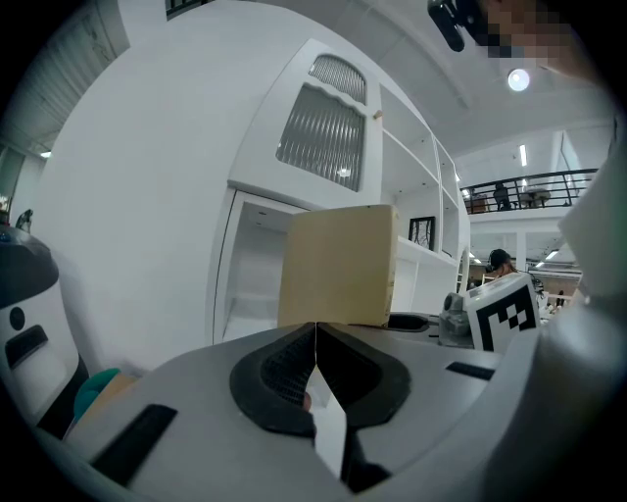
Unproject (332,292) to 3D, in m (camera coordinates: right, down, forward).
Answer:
(0.022, 0.053, 0.181)

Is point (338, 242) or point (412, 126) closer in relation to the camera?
point (338, 242)

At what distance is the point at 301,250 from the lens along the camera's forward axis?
218mm

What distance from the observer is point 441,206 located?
491mm

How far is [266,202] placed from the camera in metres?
0.230

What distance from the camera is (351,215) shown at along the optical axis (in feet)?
0.599

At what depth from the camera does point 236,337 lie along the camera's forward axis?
0.699 ft

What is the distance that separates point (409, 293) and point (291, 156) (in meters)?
0.903

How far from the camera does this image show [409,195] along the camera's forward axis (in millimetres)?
613

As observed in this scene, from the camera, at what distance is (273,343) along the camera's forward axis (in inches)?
2.91

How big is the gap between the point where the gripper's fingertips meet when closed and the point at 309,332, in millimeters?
19

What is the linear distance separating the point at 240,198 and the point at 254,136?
11.0 centimetres

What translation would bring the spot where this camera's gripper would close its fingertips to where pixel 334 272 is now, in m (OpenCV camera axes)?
(0.017, -0.026, 0.075)

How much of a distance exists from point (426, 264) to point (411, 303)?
262 mm

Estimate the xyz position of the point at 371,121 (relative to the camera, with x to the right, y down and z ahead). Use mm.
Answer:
(153, -348, 307)

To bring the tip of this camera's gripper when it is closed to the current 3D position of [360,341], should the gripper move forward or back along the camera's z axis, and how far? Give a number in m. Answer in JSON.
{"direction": "back", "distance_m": 0.032}

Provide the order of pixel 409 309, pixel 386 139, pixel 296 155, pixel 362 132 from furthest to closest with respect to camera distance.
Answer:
pixel 409 309 → pixel 386 139 → pixel 362 132 → pixel 296 155

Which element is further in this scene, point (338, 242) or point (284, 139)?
point (284, 139)

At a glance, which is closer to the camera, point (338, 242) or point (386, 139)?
point (338, 242)

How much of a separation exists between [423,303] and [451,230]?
45.1cm

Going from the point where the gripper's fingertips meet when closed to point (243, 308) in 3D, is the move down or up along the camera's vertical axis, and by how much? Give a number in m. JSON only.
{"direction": "down", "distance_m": 0.099}

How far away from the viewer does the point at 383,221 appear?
0.522ft

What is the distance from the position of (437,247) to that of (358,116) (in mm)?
531

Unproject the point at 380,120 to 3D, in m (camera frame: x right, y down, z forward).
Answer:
(0.188, -0.374, 0.320)

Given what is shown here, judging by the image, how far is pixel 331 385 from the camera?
8.6 cm

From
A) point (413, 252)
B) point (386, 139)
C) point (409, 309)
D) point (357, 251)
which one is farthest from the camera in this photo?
point (409, 309)

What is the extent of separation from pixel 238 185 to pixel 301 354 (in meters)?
0.233
